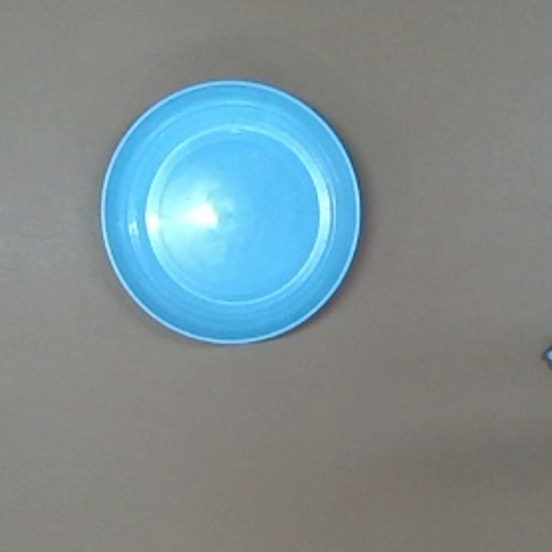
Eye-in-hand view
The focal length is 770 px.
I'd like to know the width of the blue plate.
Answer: 0.197 m
